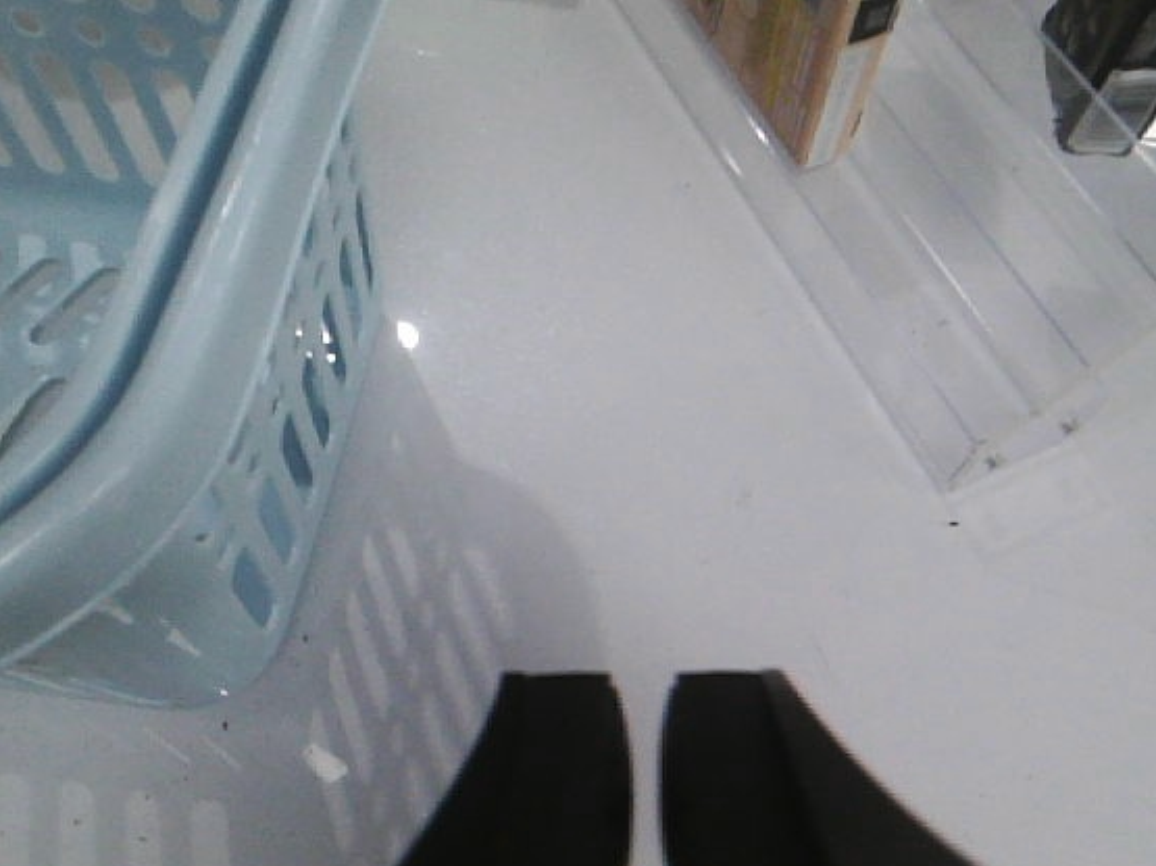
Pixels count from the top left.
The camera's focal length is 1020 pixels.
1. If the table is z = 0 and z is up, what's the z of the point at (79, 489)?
18.7 cm.
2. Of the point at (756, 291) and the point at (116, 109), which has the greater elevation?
The point at (116, 109).
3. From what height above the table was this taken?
32.2 cm.
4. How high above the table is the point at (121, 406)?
18.7 cm.
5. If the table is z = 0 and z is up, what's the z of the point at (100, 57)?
8.3 cm.
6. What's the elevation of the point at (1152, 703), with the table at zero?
0.0 cm.
